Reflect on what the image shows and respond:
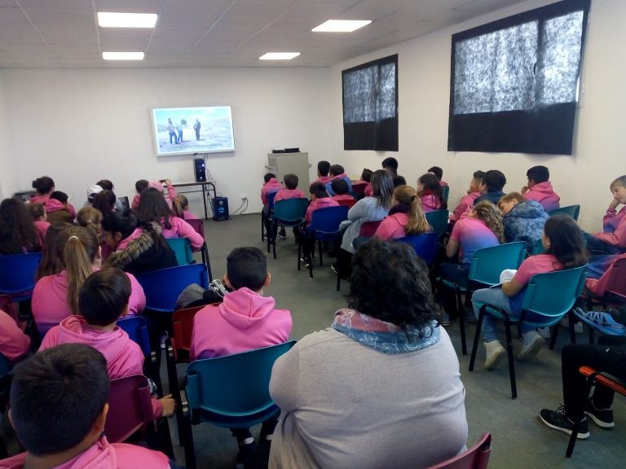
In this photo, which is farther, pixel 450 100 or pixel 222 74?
pixel 222 74

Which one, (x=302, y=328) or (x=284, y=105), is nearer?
(x=302, y=328)

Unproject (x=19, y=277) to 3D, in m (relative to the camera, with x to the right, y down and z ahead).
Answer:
(-2.31, 0.34, 3.39)

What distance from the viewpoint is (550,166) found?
184 inches

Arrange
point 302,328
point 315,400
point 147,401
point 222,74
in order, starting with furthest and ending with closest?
1. point 222,74
2. point 302,328
3. point 147,401
4. point 315,400

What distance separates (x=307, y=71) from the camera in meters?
9.09

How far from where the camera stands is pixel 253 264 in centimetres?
194

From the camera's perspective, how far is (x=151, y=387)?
184 centimetres

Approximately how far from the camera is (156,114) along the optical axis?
26.6 ft

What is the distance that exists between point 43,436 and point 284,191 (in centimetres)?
498

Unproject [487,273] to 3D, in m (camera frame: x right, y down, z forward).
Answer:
(1.25, 0.28, 3.09)

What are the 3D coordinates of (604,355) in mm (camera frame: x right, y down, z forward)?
(1363, 566, 2012)

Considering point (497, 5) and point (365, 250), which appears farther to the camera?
point (497, 5)

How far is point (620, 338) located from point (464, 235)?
119 cm

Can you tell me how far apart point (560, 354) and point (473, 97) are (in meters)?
3.58

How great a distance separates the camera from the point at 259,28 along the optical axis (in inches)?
207

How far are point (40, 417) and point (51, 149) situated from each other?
8.15 metres

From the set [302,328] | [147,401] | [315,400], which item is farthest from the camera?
[302,328]

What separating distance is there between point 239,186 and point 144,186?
3304 mm

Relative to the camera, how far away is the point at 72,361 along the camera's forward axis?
0.98 meters

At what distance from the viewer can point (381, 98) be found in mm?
7473

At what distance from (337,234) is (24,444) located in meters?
4.08

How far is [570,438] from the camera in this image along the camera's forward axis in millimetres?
2193
